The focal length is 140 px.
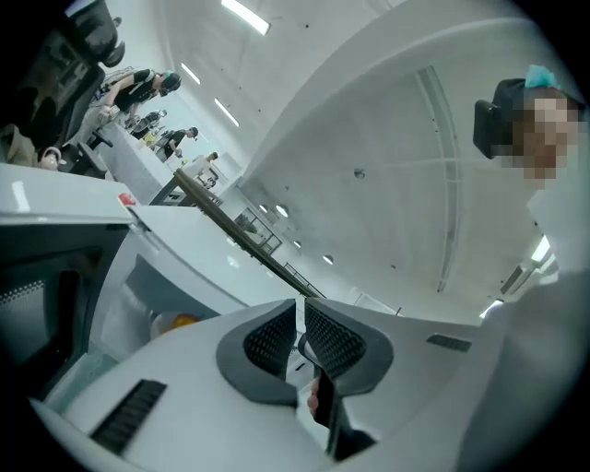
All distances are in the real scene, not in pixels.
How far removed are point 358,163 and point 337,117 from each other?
774 millimetres

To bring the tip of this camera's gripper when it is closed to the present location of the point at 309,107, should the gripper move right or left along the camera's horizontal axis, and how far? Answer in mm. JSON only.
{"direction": "right", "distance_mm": 114}

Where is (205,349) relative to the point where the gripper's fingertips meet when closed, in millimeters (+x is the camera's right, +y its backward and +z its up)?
(-48, 66, 1)

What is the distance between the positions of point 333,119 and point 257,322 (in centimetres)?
244.7

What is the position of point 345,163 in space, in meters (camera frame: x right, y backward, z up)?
(0.847, -2.189, 1.189)

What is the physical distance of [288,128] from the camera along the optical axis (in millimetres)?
1437

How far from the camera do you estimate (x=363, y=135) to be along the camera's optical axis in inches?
62.42

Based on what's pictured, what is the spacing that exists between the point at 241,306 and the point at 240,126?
4.783 meters

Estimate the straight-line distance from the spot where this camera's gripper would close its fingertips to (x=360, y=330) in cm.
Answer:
5.7

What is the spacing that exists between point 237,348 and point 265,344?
0.027 metres

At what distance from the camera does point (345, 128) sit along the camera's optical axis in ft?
5.581

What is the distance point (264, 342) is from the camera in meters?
0.068

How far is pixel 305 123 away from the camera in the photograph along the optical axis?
159.0 centimetres

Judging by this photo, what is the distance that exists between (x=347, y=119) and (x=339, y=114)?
0.130 metres

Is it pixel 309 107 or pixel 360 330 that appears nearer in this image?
pixel 360 330

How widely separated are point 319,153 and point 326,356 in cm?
283.6

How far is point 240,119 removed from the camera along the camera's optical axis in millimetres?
3145

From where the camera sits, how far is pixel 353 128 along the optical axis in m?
1.629

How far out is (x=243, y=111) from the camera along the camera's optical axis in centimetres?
288.0

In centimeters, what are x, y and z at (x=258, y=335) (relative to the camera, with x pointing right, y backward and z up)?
(-2.1, -6.5, -5.7)

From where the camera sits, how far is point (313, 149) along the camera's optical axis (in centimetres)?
241.1

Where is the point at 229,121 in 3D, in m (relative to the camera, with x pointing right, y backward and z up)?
(-1.976, -3.223, 3.285)

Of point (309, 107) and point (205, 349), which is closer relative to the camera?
point (205, 349)
